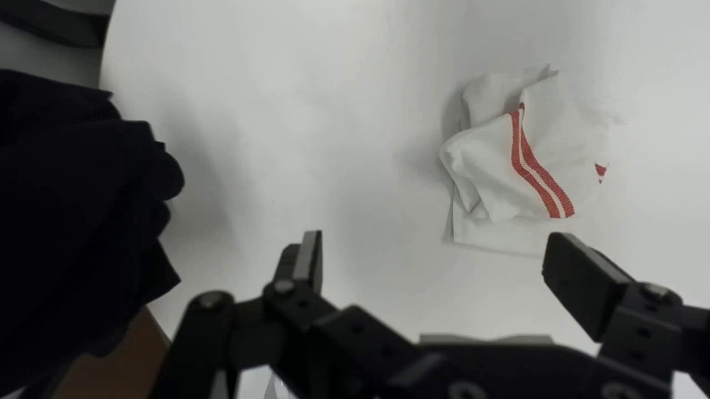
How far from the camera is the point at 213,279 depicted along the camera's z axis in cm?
55.5

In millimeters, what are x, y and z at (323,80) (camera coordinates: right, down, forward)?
(-35, -133, 451)

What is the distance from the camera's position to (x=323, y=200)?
1.641ft

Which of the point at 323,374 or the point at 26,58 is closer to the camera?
the point at 323,374

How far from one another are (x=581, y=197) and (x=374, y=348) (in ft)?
1.32

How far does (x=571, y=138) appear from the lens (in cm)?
40.4

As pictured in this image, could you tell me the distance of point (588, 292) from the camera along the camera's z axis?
0.13 meters

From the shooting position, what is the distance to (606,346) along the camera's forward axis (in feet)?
0.29

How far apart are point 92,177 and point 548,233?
1.463 ft

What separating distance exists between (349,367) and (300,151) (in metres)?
0.41

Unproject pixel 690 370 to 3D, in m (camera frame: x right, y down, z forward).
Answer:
(0.096, 0.048, 0.116)

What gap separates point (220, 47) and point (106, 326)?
30.9 cm

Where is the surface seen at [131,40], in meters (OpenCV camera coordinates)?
(-0.252, -0.180, 0.460)

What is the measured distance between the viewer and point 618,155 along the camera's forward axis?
44.8 centimetres

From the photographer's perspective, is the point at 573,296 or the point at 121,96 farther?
the point at 121,96

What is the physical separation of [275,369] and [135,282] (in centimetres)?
21.7

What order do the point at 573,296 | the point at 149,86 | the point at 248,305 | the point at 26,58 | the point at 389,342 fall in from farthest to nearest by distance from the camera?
the point at 149,86, the point at 26,58, the point at 573,296, the point at 248,305, the point at 389,342

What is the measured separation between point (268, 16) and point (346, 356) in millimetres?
427

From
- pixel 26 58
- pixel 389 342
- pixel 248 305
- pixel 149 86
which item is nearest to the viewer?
pixel 389 342

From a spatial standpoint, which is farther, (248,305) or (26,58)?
(26,58)

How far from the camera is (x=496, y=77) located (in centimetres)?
42.1

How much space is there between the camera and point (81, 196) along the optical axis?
0.23 metres

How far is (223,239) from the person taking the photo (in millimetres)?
532
